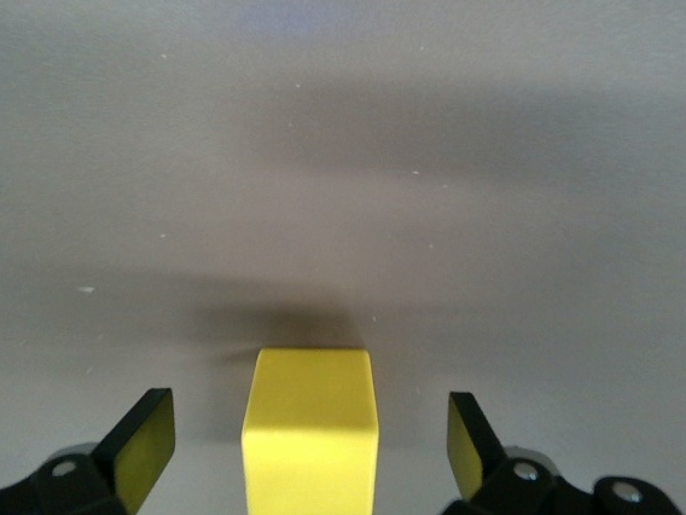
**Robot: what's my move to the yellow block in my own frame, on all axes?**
left: 2 mm, down: 13 mm and forward: 2 mm

